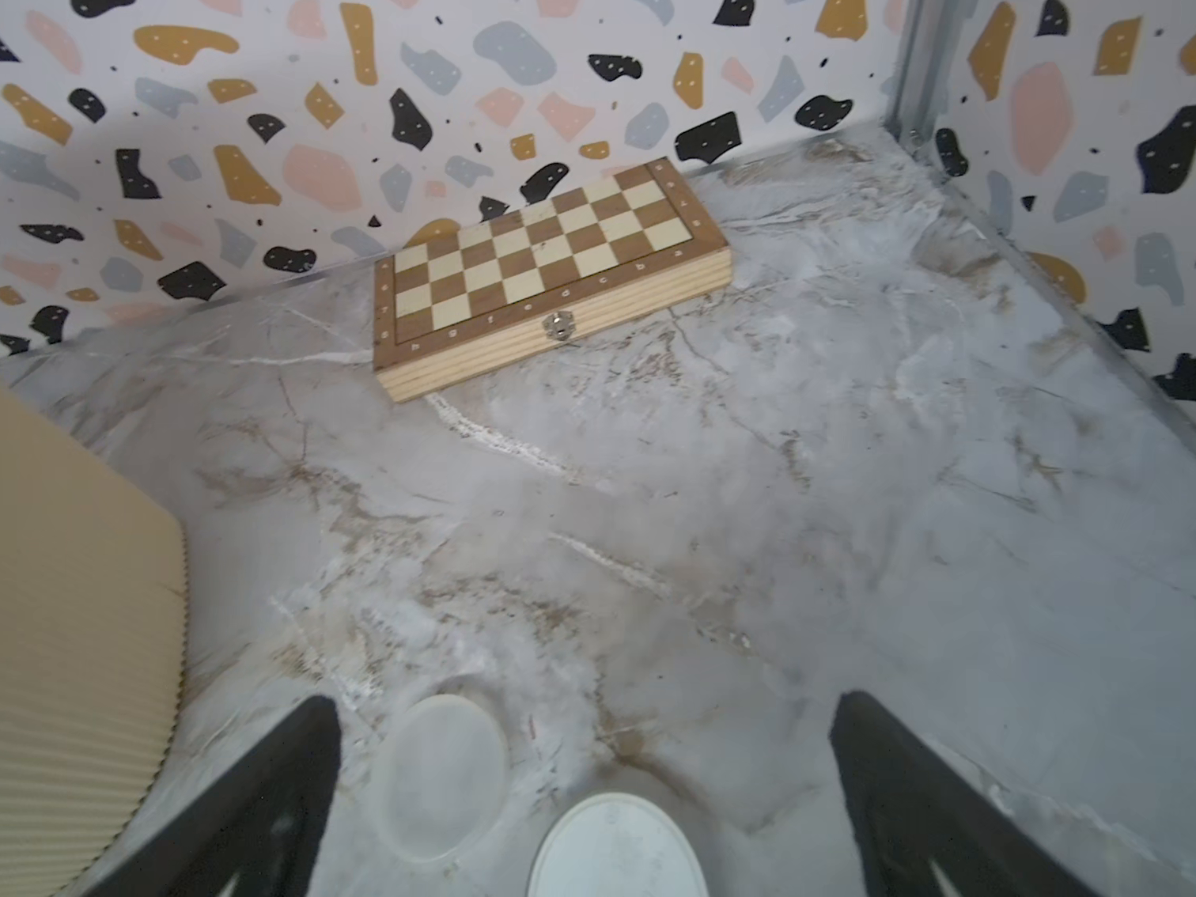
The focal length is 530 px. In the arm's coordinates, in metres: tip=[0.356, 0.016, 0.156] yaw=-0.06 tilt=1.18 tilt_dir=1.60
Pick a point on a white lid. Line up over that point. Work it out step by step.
White lid: pixel (615, 848)
Spot straight below the gripper: (662, 814)
Offset right in the picture ≈ -0.017 m
Offset up in the picture ≈ -0.009 m
Picture right, in the arm's axes = (cos(yaw), sin(yaw)) = (cos(-0.06), sin(-0.06)) = (0.998, -0.060)
Picture up, in the arm's axes = (-sin(yaw), cos(yaw)) = (0.060, 0.998)
Move = offset right × picture right + offset up × picture up = -0.017 × (0.998, -0.060) + (-0.009) × (0.060, 0.998) = (-0.018, -0.008) m
Target = tip + move = (0.356, 0.016) + (-0.018, -0.008) = (0.338, 0.008) m
Distance to move = √((-0.018)² + (-0.008)²) = 0.01970 m
Lined up before moving (within 0.02 m)? 0.01970 < 0.02, so yes
